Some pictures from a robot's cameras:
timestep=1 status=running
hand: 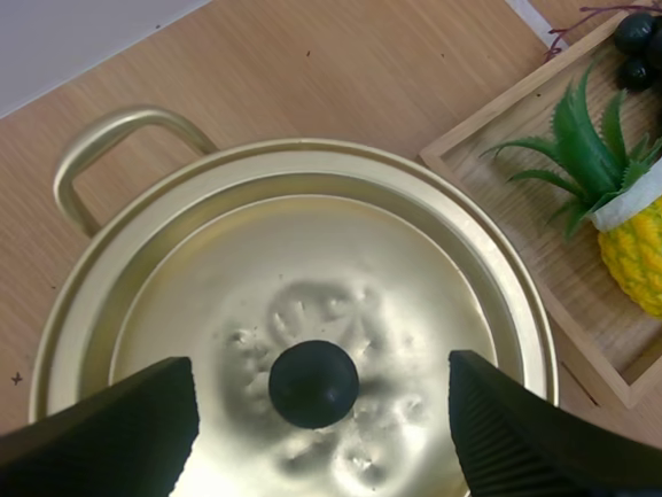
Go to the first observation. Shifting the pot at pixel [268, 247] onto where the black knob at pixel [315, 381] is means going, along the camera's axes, 2 cm to the right, 4 cm down and 4 cm back.
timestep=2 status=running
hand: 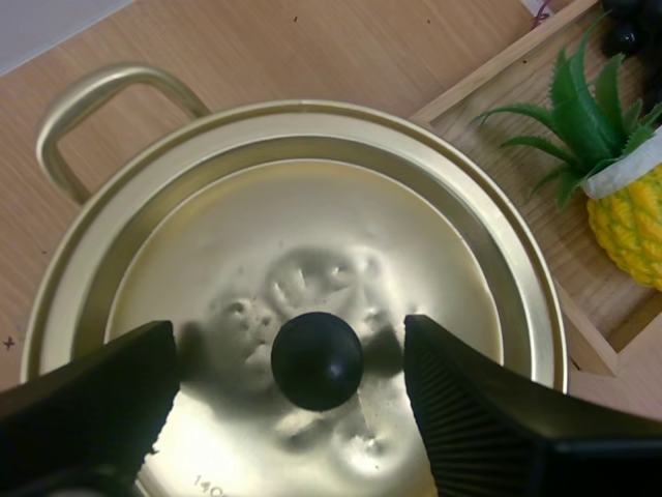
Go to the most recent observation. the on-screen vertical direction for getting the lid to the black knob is down
